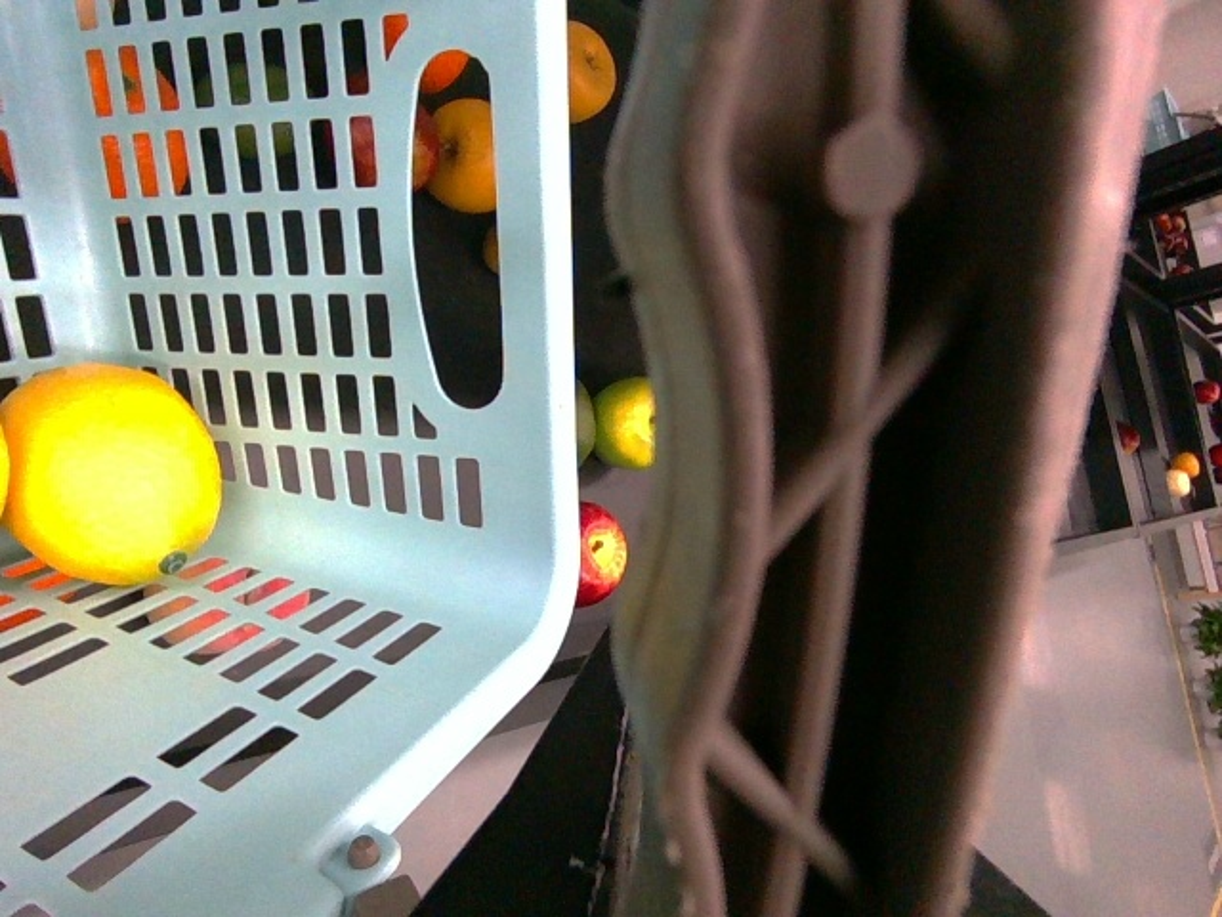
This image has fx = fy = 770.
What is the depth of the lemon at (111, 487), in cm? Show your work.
Physical size: about 7.6 cm
Endpoints: (111, 365), (111, 585)
Apparent size = 585 - 365 = 220 px
Distance from the camera = focal length * physical size / apparent size = 770 * 7.6 / 220 = 26.6 cm
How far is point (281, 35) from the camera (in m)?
0.240
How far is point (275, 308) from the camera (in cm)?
26.7
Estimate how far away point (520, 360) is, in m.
0.230
